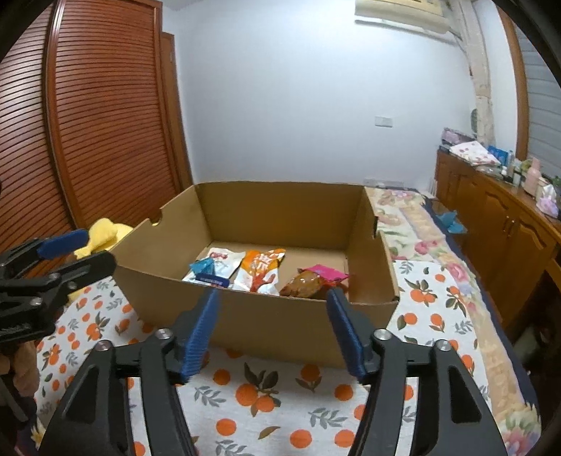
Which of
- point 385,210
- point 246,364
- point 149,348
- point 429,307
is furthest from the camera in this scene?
point 385,210

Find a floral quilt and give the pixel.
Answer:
[415, 225]

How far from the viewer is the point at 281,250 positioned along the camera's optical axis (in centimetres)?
37.3

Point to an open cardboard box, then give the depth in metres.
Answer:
(296, 318), 0.160 metres

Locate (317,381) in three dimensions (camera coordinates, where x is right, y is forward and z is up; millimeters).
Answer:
(41, 194, -163)

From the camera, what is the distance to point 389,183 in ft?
6.411

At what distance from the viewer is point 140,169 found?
3.030ft

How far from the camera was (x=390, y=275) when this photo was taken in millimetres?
158

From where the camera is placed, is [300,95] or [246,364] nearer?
[246,364]

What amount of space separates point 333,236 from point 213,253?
21.7 cm

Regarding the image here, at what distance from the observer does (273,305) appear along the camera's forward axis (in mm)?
156

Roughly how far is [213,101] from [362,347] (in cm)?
228.6

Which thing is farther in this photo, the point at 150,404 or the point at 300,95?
the point at 300,95

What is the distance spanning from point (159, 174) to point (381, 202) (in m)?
1.269

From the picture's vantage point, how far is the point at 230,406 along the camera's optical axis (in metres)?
0.169

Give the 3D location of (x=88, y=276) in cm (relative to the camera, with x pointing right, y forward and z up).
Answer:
(-12.3, 10.0, -3.0)

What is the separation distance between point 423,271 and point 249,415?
1.112 ft

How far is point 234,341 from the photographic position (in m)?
0.210

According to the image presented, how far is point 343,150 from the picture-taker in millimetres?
1902
